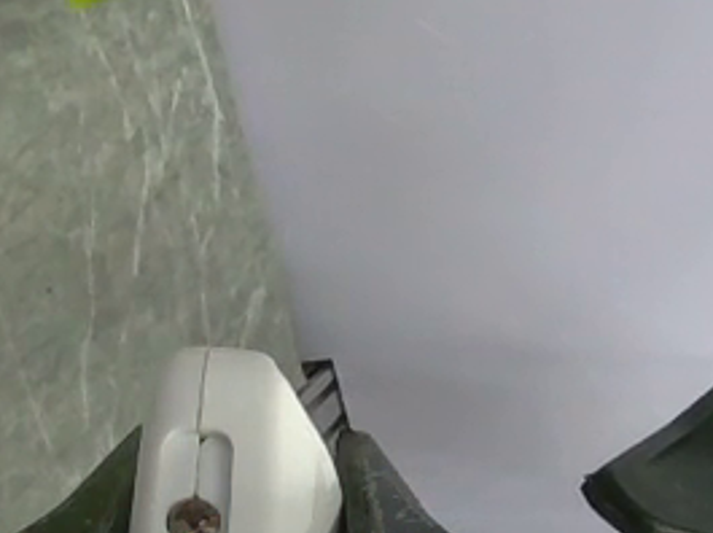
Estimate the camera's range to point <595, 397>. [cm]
About 78.7cm.
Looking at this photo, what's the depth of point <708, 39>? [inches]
About 27.6in.
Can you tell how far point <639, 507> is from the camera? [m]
About 0.155m.
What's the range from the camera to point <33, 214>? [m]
About 0.529m.
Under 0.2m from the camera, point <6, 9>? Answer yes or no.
No.
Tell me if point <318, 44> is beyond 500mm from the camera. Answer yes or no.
Yes.
